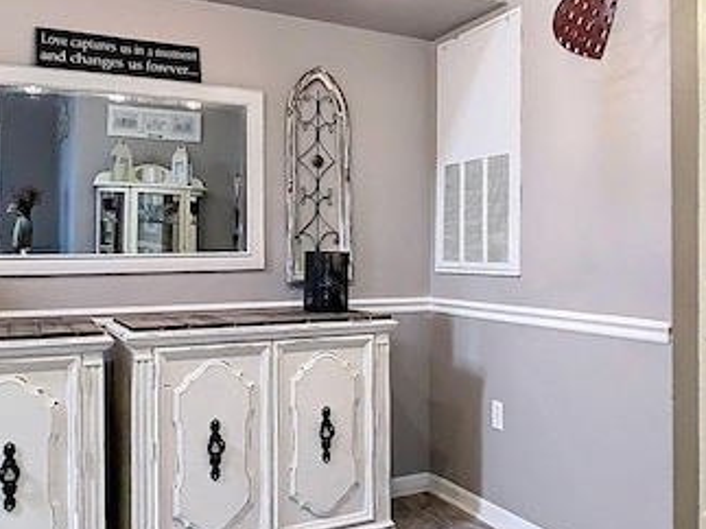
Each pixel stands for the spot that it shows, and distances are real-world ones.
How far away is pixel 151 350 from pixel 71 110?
104 cm

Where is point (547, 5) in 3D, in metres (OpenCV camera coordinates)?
(0.75, -1.00, 2.88)

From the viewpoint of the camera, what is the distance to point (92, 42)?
3.10 metres

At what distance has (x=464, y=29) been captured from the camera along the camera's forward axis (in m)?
3.42

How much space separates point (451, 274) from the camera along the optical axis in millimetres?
3556

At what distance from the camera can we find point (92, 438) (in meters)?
2.62

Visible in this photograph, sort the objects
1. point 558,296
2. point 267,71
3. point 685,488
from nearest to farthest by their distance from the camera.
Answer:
1. point 685,488
2. point 558,296
3. point 267,71

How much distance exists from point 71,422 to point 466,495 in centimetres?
171

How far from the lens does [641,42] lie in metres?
2.41

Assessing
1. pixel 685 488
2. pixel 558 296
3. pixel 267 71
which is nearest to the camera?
pixel 685 488

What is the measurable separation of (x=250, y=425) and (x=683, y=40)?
1.98 metres

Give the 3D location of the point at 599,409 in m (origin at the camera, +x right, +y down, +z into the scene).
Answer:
(0.87, 0.51, 2.61)

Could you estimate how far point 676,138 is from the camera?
2.31 meters

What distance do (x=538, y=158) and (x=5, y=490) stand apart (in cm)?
214

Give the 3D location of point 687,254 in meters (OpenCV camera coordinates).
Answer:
(1.07, -0.03, 2.33)

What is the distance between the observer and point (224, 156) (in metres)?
3.31

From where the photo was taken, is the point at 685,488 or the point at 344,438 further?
the point at 344,438

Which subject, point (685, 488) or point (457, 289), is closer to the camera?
point (685, 488)

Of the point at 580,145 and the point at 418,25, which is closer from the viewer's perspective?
the point at 580,145

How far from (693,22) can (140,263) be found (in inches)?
88.6

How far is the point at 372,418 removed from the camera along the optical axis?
3032 mm

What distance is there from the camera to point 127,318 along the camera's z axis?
3.12 meters

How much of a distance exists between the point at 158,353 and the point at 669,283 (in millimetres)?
1706
